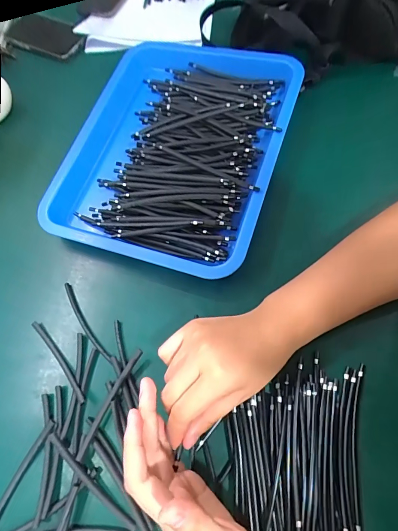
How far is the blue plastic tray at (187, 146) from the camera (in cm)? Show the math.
Endpoints: (217, 47), (149, 263)
Physical size ~ 29.6 cm
Apparent size = sqrt((217 - 149)**2 + (263 - 47)**2) = 226 px
Focal length ~ 340 px
Distance = focal length * physical size / apparent size = 340 * 29.6 / 226 = 44.5 cm
